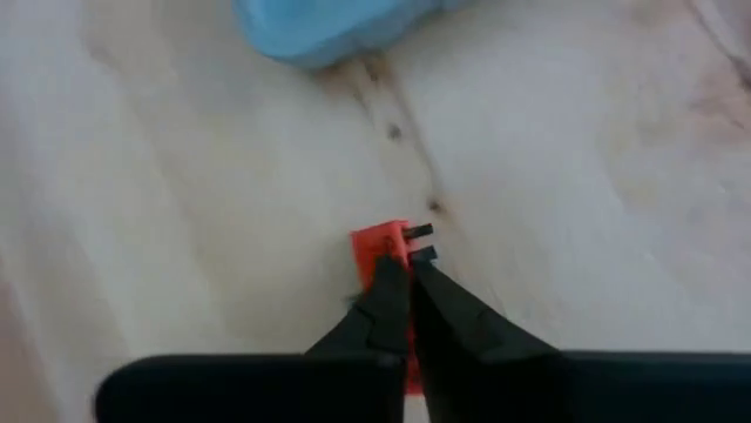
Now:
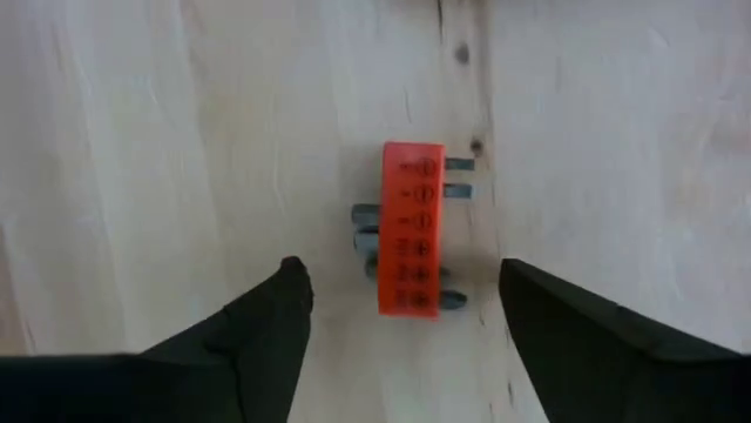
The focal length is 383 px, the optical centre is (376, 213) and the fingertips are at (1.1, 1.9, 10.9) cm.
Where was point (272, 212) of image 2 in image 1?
[271, 316]
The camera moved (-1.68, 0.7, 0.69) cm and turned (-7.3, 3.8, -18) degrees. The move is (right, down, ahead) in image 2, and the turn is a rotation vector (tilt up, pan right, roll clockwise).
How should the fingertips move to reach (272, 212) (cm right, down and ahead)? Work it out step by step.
Same point in image 1: (271, 316)
Lens distortion: small
Corrected for the turn = (271, 316) rotated by (7.3, -3.8, 18) degrees = (227, 226)
Shift in x = 227 - 272 = -45 px
Pixels from centre = 227 - 376 = -149 px
Depth = (focal length * move right - pixels from centre * move ahead) / shift = (383 * (-1.68) - (-149) * 0.69) / (-45) = (-643.44 - (-102.81)) / (-45) = -540.63 / (-45) = 12.0 cm
Right of the camera = (x - centre x) * depth / focal length = (272 - 376) * 12.0 / 383 = -3.3 cm
Down from the camera = (y - centre y) * depth / focal length = (212 - 213) * 12.0 / 383 = 0.0 cm
From the fingertips = (right, down, depth) - fingertips = (-3.3, 0.0, 12.0) - (1.1, 1.9, 10.9) = (-4.4, -1.9, 1.1) cm
Between the fingers? no
